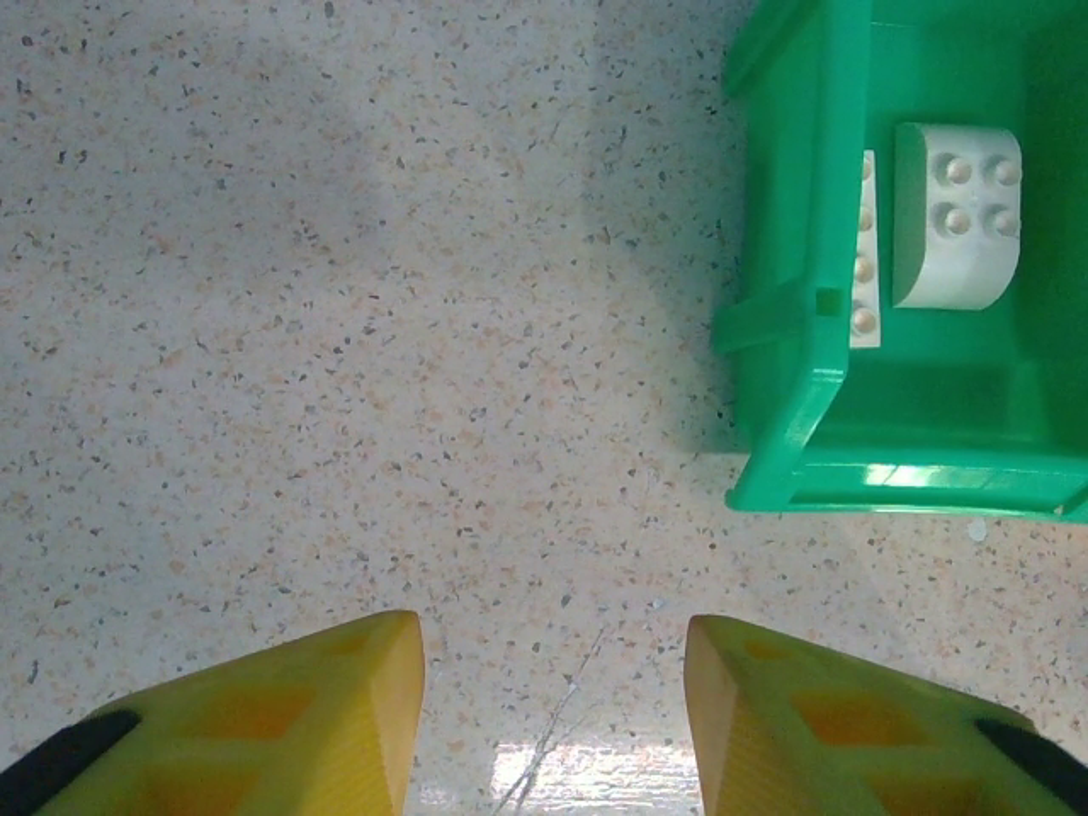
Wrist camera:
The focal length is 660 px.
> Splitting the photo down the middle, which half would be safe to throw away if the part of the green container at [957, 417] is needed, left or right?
left
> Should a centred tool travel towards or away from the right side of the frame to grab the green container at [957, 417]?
towards
